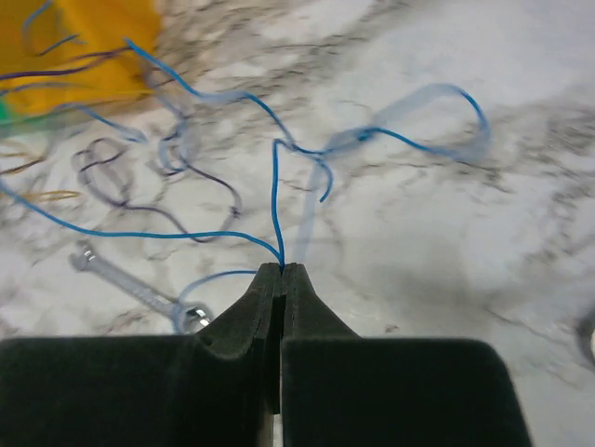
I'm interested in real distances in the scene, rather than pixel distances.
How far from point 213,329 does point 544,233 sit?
6.53 inches

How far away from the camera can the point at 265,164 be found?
0.233 meters

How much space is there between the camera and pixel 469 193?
18.7 cm

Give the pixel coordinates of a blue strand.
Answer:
(275, 200)

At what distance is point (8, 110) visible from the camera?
281 millimetres

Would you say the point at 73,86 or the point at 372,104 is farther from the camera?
the point at 73,86

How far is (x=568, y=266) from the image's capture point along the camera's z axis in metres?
0.170

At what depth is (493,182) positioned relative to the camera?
0.597 feet

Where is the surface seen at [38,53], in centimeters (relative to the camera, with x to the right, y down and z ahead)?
(-20.5, -13.4, 28.2)

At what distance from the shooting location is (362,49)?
8.10 inches

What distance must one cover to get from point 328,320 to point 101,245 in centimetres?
26.9

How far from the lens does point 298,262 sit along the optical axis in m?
0.226

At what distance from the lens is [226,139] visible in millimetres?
244

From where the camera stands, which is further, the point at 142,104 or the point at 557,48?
the point at 142,104

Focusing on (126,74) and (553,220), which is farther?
(126,74)

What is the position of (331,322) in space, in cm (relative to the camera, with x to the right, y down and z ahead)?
(0.7, 2.3, 8.6)

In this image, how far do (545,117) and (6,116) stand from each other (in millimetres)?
372

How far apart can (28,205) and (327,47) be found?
30.5cm
